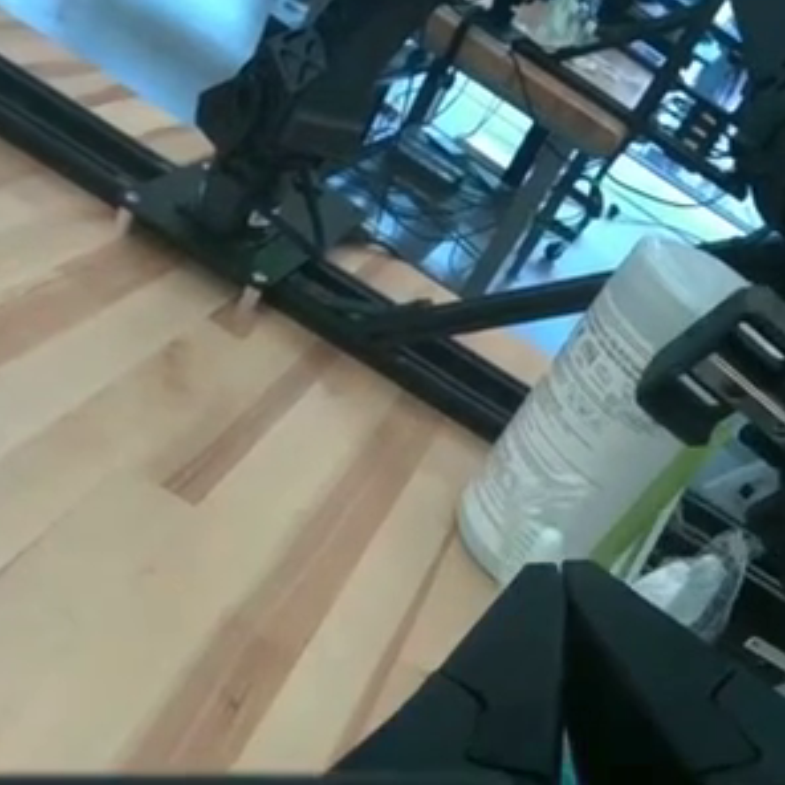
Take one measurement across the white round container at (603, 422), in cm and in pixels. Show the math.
True size ≈ 10.3 cm
Edges: (541, 377), (691, 477)
Apparent size = √((691 − 541)² + (477 − 377)²) = 180 px
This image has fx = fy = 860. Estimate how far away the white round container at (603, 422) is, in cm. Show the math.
Distance from the camera = focal length × true size ÷ apparent size = 860 × 10.3 ÷ 180 = 49.2 cm
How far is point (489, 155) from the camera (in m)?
3.193
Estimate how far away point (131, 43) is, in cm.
297.5
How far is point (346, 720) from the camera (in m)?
0.410
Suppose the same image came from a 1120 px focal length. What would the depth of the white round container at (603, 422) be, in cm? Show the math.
Distance from the camera = focal length × true size ÷ apparent size = 1120 × 10.3 ÷ 180 = 64.1 cm
